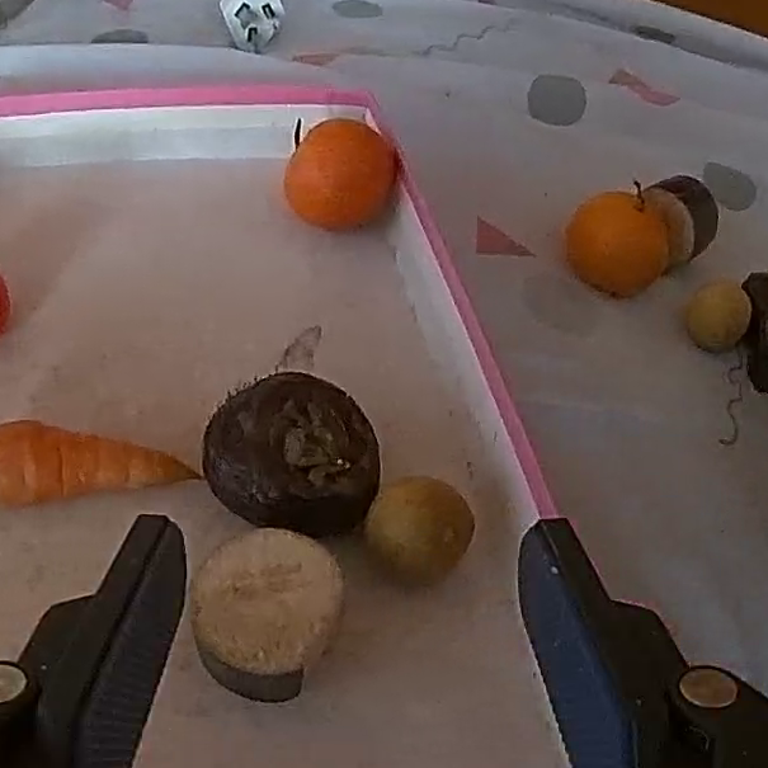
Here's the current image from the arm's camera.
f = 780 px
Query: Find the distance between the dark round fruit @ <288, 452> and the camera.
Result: 18.3 cm
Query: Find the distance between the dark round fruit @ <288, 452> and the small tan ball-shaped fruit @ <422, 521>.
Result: 3.5 cm
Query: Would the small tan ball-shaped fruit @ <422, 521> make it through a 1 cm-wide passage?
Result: no
